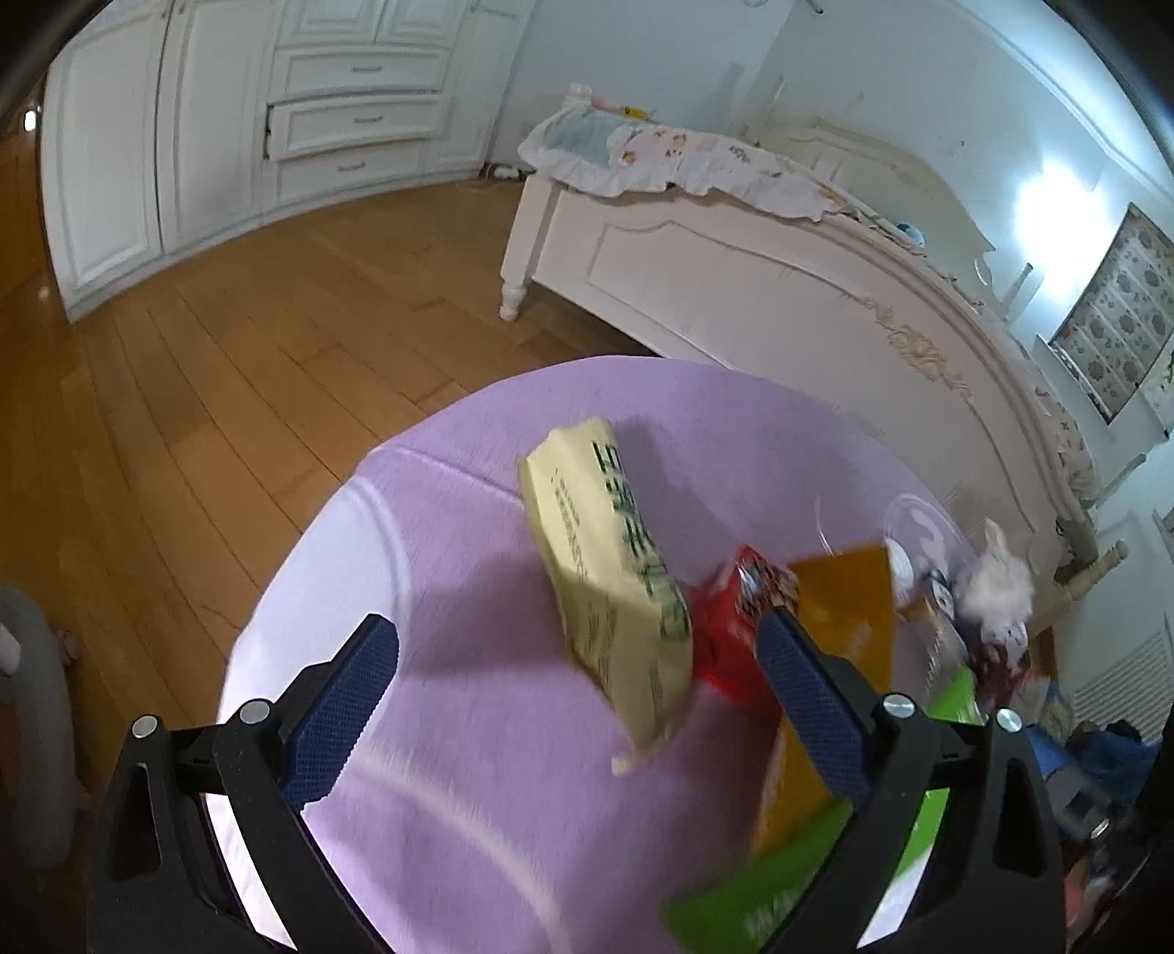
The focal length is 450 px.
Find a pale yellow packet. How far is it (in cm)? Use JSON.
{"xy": [621, 607], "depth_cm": 14.0}
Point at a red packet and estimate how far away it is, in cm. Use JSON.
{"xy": [727, 607], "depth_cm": 15.4}
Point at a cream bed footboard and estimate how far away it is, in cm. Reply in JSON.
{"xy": [825, 310], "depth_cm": 78.6}
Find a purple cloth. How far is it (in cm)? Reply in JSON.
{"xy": [478, 820], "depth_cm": 10.9}
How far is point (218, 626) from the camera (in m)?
0.535
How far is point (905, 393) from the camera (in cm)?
78.2
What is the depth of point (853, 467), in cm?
29.0
